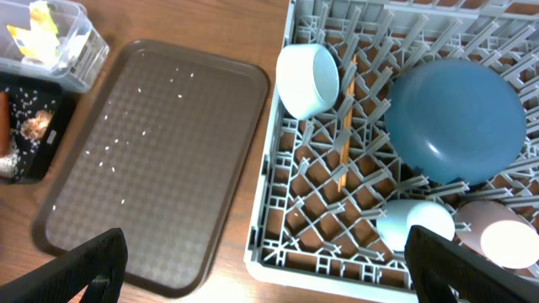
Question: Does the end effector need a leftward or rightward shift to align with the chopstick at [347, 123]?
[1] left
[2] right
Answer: [2] right

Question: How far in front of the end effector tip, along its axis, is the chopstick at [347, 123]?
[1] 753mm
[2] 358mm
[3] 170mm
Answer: [2] 358mm

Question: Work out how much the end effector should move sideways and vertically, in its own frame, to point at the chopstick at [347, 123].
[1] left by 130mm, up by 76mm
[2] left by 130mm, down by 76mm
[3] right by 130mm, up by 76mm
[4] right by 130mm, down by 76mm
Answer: [4] right by 130mm, down by 76mm

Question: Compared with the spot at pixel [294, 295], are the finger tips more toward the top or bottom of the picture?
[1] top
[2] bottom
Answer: [1] top

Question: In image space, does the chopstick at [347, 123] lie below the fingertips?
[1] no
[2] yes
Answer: [1] no

